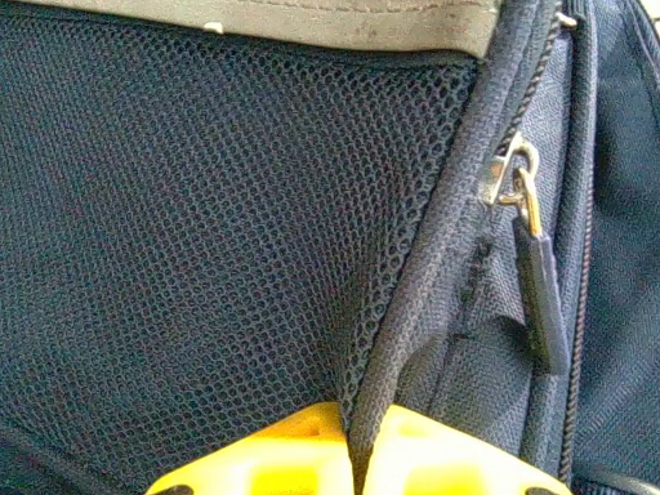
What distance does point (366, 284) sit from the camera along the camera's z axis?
0.276ft

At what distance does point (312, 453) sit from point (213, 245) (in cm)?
4.6

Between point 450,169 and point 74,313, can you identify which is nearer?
point 450,169

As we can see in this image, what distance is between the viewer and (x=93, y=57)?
0.402 ft

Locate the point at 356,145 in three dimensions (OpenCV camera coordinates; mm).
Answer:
(5, -19, 94)

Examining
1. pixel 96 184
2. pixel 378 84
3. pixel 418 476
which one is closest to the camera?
pixel 418 476

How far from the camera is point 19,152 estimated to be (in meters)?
0.12

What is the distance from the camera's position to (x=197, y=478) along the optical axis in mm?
66

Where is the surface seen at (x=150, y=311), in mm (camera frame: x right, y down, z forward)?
(-36, 13, 104)

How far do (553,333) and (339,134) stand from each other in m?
0.06

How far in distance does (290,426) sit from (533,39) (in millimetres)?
73

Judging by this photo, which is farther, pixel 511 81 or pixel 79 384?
pixel 79 384

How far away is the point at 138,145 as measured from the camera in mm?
113

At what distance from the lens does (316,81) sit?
0.324 ft

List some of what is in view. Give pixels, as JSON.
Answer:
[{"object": "mesh pocket", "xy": [164, 233]}]

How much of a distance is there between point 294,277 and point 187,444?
3.7cm

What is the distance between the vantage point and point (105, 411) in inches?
4.01

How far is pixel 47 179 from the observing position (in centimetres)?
12.1
